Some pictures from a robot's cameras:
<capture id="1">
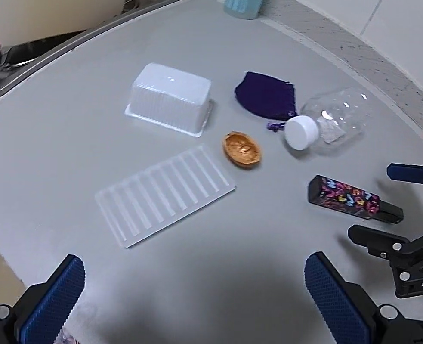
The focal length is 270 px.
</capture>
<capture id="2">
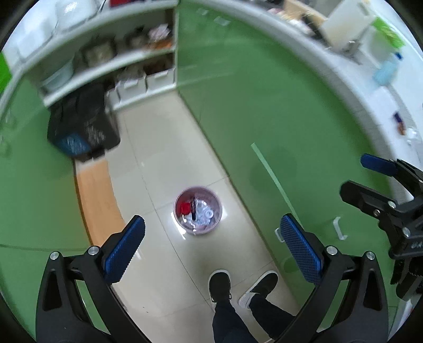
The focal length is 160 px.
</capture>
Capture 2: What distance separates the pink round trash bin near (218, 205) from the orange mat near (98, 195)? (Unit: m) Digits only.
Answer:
0.733
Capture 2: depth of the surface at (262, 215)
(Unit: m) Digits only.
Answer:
0.725
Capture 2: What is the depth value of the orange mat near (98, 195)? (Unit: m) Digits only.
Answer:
0.815
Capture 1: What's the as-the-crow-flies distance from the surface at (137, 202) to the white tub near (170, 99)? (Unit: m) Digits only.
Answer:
0.093
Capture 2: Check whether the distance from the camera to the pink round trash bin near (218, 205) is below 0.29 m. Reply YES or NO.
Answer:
NO
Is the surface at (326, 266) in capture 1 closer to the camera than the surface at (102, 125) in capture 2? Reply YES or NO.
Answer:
YES
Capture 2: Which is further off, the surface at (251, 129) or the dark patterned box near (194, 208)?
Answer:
dark patterned box near (194, 208)
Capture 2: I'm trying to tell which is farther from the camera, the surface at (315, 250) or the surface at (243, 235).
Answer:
surface at (243, 235)
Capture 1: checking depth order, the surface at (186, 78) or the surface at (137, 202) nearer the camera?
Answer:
surface at (137, 202)
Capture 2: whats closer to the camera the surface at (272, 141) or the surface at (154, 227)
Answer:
surface at (272, 141)
